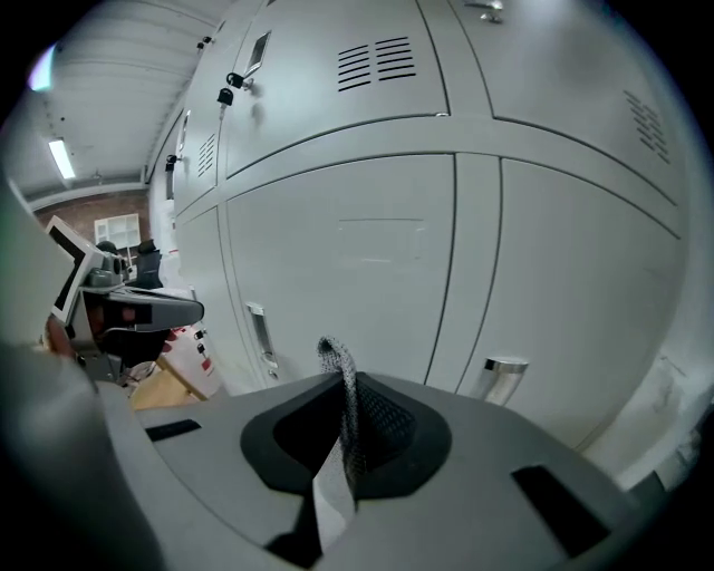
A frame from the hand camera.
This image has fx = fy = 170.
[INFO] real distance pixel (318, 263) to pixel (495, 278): 0.145 m
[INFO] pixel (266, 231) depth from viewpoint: 0.168 m
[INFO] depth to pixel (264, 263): 0.182 m
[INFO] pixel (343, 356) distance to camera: 0.106 m
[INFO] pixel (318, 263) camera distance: 0.153 m
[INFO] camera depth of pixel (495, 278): 0.100 m
